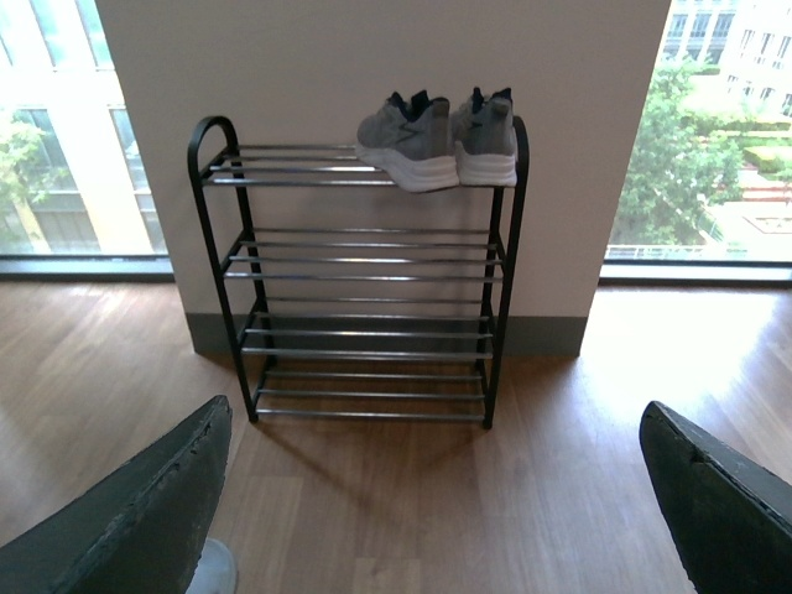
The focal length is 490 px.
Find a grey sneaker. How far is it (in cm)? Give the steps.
Pixel: (405, 139)
Edges: (397, 92), (410, 191)
Size in pixels = √((410 − 397)² + (191 − 92)²) = 100 px
True size ≈ 12.9 cm
Depth = focal length × true size / size in pixels = 490 × 12.9 / 100 = 63.2 cm
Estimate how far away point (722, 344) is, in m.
1.212
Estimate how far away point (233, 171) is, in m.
0.773
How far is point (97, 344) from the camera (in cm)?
122.1
